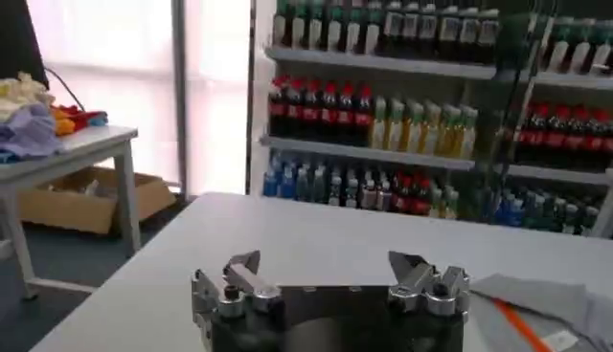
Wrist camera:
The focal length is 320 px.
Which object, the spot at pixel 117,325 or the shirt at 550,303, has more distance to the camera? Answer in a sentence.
The shirt at 550,303 is deeper.
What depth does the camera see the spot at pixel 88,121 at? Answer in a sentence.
It's 101.1 cm away.
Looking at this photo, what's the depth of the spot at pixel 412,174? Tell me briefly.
140.7 cm.
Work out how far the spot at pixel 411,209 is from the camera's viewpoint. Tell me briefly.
Maybe 136.3 cm.
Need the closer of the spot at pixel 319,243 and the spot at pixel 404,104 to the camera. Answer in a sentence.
The spot at pixel 319,243 is closer to the camera.
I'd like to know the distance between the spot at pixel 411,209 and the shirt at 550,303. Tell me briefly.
Just about 100.5 cm.
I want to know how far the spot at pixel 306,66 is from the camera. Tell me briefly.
Somewhere near 154.1 cm.
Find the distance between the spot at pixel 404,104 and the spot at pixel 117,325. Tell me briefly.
Best guess: 125.3 cm.
